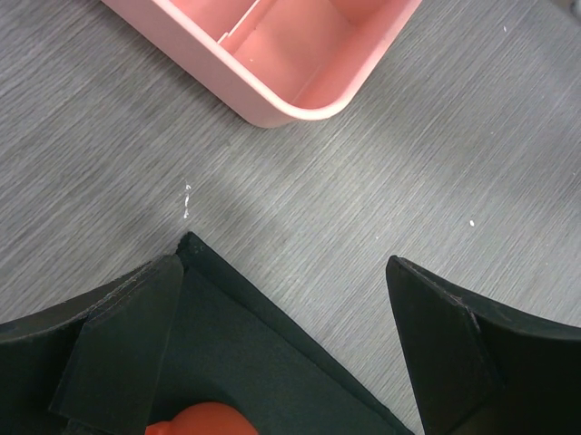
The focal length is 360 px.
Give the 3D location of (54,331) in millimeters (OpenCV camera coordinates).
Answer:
(-47, 22, 70)

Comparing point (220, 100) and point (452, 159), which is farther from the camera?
point (452, 159)

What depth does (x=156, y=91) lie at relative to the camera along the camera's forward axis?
8.92 inches

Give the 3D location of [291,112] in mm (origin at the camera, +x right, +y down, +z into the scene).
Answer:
(0, -49, 162)

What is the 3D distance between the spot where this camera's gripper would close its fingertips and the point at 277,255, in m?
0.109

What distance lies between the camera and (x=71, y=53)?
21.1 centimetres

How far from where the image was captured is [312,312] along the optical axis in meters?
0.269

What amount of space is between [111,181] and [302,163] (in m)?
0.128

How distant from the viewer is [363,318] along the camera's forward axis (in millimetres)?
283

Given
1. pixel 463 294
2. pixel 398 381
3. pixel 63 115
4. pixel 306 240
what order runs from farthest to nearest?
pixel 398 381
pixel 306 240
pixel 63 115
pixel 463 294

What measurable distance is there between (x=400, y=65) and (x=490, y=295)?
0.220 m

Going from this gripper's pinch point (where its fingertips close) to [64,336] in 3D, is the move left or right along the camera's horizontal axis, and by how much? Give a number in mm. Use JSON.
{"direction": "left", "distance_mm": 43}

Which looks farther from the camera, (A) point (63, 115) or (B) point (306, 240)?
(B) point (306, 240)

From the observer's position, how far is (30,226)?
209 mm

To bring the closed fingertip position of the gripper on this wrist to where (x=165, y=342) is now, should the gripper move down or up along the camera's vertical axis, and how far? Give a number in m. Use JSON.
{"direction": "down", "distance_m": 0.027}

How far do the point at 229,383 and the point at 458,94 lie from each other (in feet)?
0.961

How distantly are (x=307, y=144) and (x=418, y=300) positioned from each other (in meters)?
0.170

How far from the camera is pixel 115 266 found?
8.84 inches

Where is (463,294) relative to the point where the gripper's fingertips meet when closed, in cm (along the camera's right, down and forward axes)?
(5.1, 0.3, -5.1)

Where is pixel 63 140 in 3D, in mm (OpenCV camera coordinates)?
(-137, -47, 211)

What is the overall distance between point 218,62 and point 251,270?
0.466 ft

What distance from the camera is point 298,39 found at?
0.832 feet

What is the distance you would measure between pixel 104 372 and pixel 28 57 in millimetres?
205

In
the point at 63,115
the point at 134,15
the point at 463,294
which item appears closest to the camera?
the point at 463,294

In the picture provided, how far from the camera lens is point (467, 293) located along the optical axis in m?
0.100

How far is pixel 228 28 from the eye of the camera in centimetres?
23.7

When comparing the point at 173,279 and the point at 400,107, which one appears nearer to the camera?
the point at 173,279
